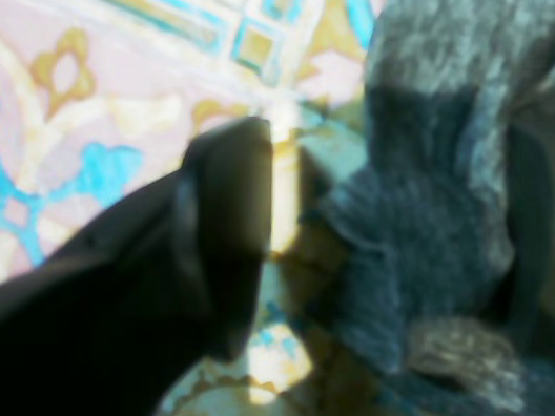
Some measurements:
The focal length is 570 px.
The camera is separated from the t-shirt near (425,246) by 13.0 cm.
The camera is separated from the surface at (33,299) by 7.0 cm.
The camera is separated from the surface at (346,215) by 14.3 cm.
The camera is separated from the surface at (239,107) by 16.9 cm.
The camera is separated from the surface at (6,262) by 19.8 cm.
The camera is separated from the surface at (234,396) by 18.1 cm.
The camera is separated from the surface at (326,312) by 16.4 cm.
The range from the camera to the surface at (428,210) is 13.0 cm.
